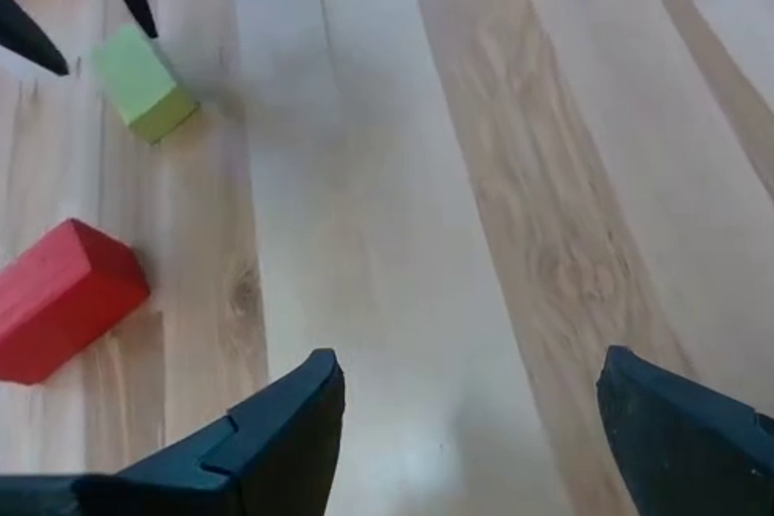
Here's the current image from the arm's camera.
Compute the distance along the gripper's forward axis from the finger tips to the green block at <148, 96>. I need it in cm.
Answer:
Looks like 14.8 centimetres.
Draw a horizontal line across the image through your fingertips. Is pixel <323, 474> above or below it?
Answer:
In the image, pixel <323, 474> is below the fingertips.
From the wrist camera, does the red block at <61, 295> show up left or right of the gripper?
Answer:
Left, I think.
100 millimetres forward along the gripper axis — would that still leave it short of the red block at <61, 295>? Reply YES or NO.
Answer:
NO
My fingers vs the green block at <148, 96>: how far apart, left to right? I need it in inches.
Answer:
5.4 inches left, more or less.
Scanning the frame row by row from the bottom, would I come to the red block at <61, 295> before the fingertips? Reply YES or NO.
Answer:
NO.
